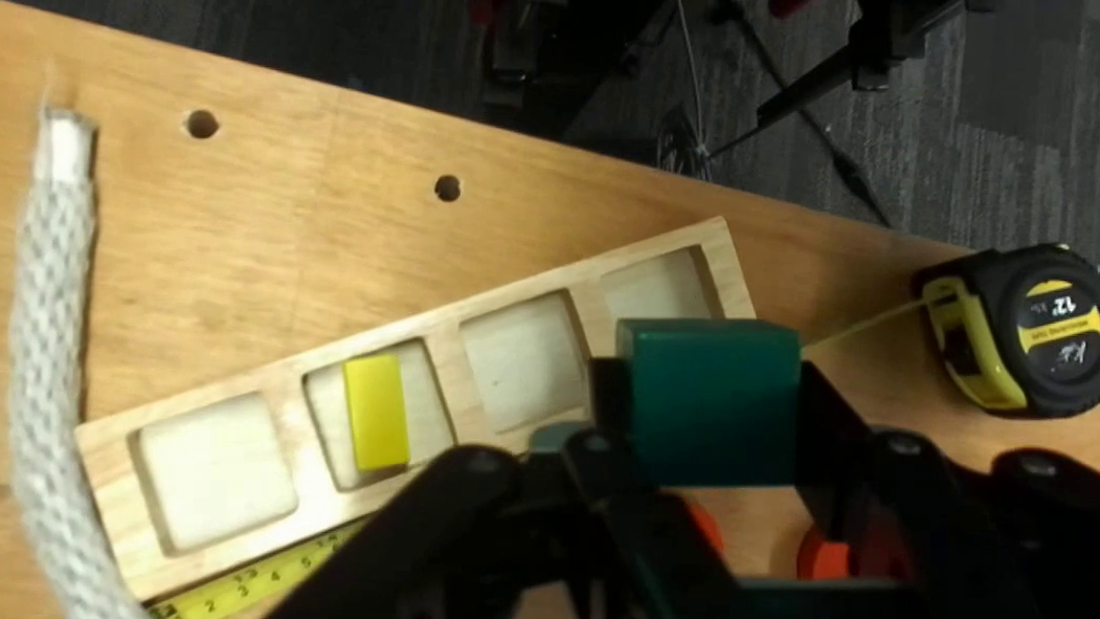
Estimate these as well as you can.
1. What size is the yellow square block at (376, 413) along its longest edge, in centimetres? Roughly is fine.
about 3 cm
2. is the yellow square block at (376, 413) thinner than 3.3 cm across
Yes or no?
yes
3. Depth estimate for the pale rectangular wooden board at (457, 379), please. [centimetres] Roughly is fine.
about 25 cm
